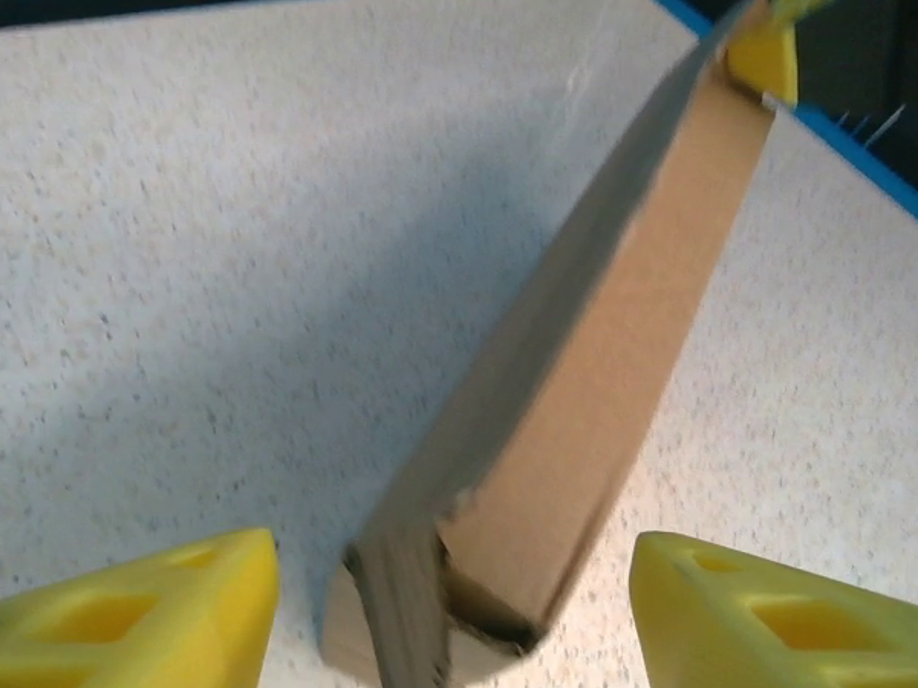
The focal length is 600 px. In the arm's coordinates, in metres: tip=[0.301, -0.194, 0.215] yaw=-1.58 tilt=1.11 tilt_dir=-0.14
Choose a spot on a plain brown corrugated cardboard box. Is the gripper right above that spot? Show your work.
Plain brown corrugated cardboard box: at (562, 418)
Where the gripper would land: (336, 687)
Offset right in the image ≈ 0.040 m
Offset up in the image ≈ 0.050 m
Image right, in the arm's axes = (cos(yaw), sin(yaw)) = (cos(-1.58), sin(-1.58)) = (-0.009, -1.000)
Image up, in the arm's axes = (-sin(yaw), cos(yaw)) = (1.000, -0.009)
Move = offset right * image right + offset up * image up = 0.040 * (-0.009, -1.000) + 0.050 * (1.000, -0.009) = (0.050, -0.040) m
New position = tip + move = (0.301, -0.194) + (0.050, -0.040) = (0.351, -0.234) m
Distance to move = sqrt(0.050^2 + (-0.040)^2) = 0.064 m
Lined up (within 0.02 m)? 0.064 >= 0.02, so no
